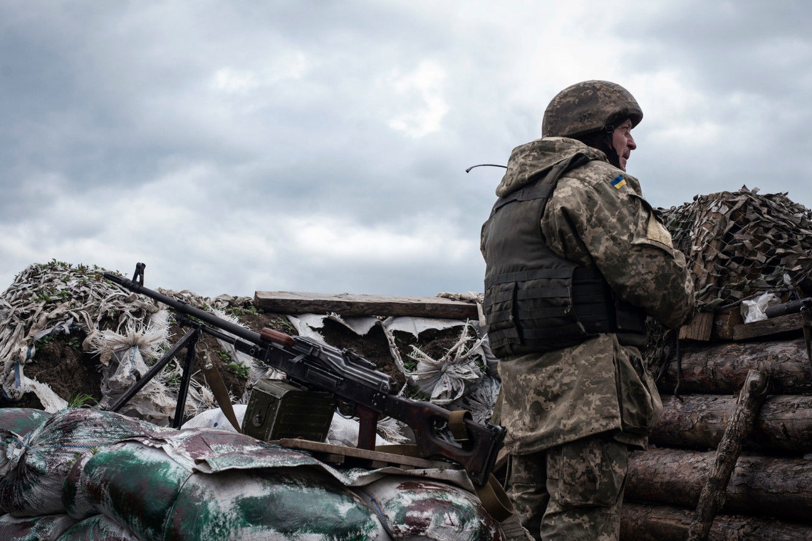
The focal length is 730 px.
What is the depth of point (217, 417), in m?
4.043
